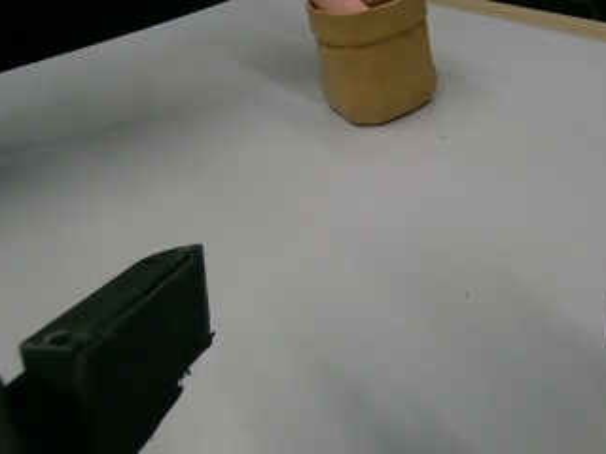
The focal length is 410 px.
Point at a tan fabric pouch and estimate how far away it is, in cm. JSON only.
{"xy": [374, 52], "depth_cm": 25.5}
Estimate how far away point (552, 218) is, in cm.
21.1
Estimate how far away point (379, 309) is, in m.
0.18
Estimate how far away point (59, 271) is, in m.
0.23
